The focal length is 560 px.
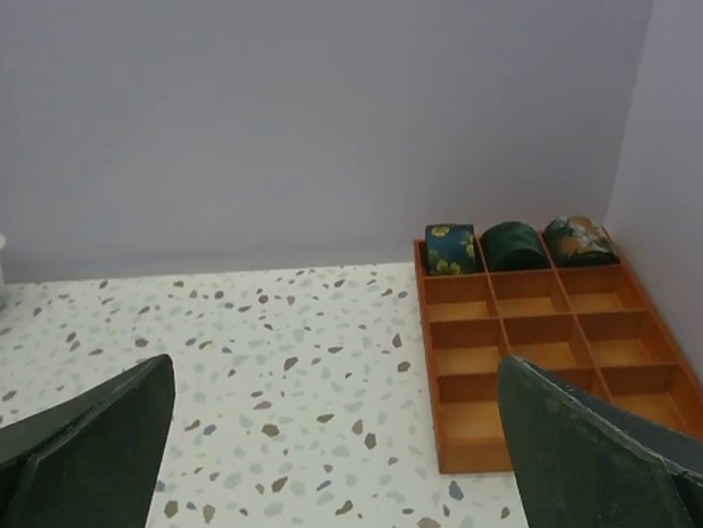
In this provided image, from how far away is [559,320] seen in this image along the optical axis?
653 mm

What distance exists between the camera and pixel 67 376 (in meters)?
0.712

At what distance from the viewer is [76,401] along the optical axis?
0.348ft

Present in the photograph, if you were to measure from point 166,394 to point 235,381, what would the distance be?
557 millimetres

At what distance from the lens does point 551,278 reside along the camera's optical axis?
71.7cm

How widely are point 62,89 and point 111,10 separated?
0.133 metres

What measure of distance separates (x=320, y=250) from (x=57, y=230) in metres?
0.419

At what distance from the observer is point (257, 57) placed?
0.712m

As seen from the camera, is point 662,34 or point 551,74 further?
point 551,74

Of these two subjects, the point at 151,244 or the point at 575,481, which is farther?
the point at 151,244

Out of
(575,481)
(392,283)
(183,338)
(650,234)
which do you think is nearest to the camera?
(575,481)

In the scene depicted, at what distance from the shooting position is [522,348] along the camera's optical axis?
667 millimetres

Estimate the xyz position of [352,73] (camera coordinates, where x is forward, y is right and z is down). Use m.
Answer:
(0.719, 0.001, -0.237)

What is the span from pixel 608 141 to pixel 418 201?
0.854 ft

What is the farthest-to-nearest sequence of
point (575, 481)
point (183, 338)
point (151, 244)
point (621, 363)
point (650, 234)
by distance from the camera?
point (151, 244)
point (183, 338)
point (650, 234)
point (621, 363)
point (575, 481)

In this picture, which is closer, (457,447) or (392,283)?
(457,447)

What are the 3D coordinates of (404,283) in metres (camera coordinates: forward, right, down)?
(0.799, 0.074, 0.028)

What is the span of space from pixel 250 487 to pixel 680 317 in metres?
0.494

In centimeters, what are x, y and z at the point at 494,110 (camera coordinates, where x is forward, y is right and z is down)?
(73.7, 18.3, -19.5)

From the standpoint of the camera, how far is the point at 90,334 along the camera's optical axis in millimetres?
776

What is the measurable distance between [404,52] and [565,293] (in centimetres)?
35.2

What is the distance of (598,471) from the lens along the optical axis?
0.091m

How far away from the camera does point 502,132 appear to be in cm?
75.3
